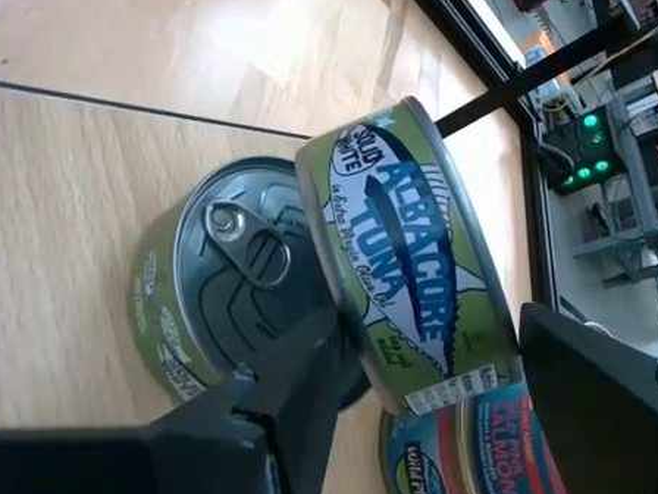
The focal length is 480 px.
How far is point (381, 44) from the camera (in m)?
0.40
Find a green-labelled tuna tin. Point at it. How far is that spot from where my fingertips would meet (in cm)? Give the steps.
Where the fingertips would meet: at (429, 328), depth ≈ 10.9 cm
Green-labelled tuna tin: at (409, 269), depth ≈ 9.8 cm
Forward = object depth - fingertip depth = 9.8 - 10.9 = -1.1 cm
Right of the fingertips ≈ -0.5 cm
Down from the fingertips ≈ -1.4 cm
Total distance = √(forward² + right² + down²) = √((-1.1)² + (-0.5)² + (-1.4)²) = 1.8 cm
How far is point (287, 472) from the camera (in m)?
0.07
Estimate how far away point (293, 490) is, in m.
0.07
